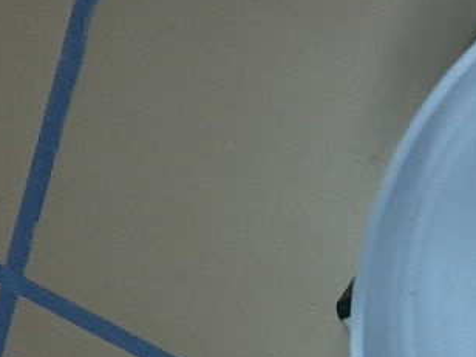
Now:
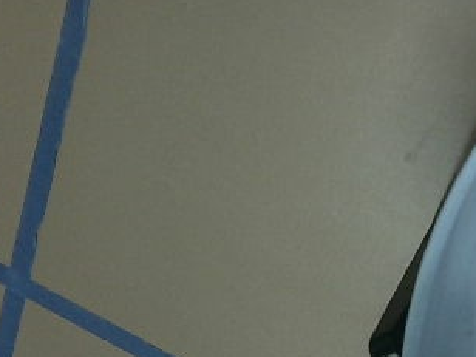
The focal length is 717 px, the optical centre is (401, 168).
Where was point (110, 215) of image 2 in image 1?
[101, 216]
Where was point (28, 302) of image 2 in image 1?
[21, 298]
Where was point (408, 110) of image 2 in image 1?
[371, 118]
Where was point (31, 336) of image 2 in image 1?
[22, 332]
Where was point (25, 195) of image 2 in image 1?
[22, 199]
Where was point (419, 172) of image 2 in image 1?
[381, 173]
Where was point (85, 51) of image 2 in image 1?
[84, 67]
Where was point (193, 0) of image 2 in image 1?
[183, 22]
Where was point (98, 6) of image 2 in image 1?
[96, 28]
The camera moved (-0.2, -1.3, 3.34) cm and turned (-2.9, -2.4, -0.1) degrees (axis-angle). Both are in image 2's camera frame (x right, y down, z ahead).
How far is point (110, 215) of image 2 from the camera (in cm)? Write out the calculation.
Match in image 1: (101, 216)
Lens distortion: small
With the camera's turn undone = (101, 216) rotated by (2.9, 2.4, 0.1) degrees = (136, 179)
Shift in y = 179 - 215 = -36 px
Pixels from centre = 179 - 168 = 11 px
Depth = (focal length · move down - pixels from centre · move ahead) / shift = (717 · (-1.3) - 11 · 3.34) / (-36) = (-932.1 - 36.74) / (-36) = -968.84 / (-36) = 26.9 cm
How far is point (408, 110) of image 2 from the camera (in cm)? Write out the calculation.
Match in image 1: (371, 118)
Lens distortion: small
With the camera's turn undone = (371, 118) rotated by (2.9, 2.4, 0.1) degrees = (401, 81)
Shift in y = 81 - 110 = -29 px
Pixels from centre = 81 - 168 = -87 px
Depth = (focal length · move down - pixels from centre · move ahead) / shift = (717 · (-1.3) - (-87) · 3.34) / (-29) = (-932.1 - (-290.58)) / (-29) = -641.52 / (-29) = 22.1 cm
